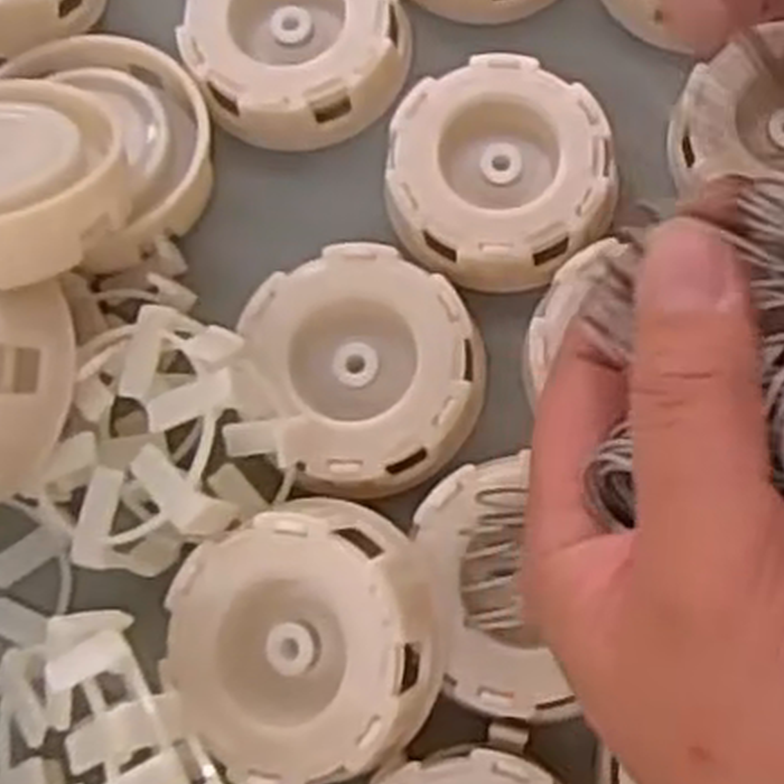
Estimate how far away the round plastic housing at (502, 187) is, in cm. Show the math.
Opposite edges: (502, 52), (502, 293)
Physical span ~ 6.6 cm
Span in the image = 293 - 52 = 241 px
Focal length ~ 1180 px
Distance = focal length * physical span / span in the image = 1180 * 6.6 / 241 = 32.3 cm
